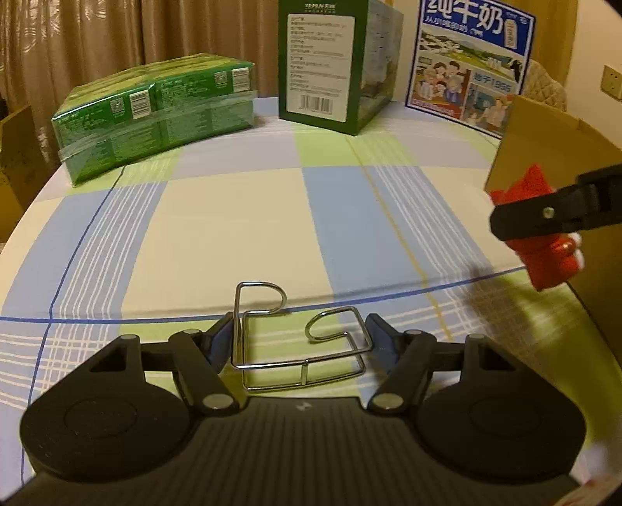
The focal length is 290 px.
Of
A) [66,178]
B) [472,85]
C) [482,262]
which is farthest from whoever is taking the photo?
[472,85]

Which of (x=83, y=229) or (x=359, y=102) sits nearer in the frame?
(x=83, y=229)

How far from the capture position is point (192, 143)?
1.134 ft

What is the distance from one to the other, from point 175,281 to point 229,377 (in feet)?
0.272

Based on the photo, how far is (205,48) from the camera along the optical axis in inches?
39.70

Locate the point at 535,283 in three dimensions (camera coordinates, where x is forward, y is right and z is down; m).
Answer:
(0.129, 0.135, 0.021)

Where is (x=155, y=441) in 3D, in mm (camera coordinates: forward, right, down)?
(43, -30, 39)

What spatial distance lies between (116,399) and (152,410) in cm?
1.1

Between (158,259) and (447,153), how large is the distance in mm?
388

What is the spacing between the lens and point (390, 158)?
1.109ft

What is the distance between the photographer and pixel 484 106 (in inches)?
16.99

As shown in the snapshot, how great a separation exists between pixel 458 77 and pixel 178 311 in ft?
1.902

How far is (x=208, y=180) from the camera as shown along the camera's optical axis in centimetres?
28.4

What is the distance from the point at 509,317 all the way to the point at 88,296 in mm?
321

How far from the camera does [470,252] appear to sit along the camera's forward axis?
0.741 feet

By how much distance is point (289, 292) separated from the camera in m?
0.191

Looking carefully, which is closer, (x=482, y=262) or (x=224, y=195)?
(x=482, y=262)

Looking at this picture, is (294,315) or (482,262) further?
(482,262)

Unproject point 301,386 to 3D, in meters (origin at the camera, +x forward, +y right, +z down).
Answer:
(0.146, -0.001, 0.076)

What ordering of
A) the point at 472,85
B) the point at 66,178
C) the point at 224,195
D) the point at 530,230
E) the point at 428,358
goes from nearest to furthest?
1. the point at 428,358
2. the point at 530,230
3. the point at 224,195
4. the point at 66,178
5. the point at 472,85

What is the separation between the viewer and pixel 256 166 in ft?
1.009

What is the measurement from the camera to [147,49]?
877 mm

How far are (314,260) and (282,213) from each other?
6.0 cm
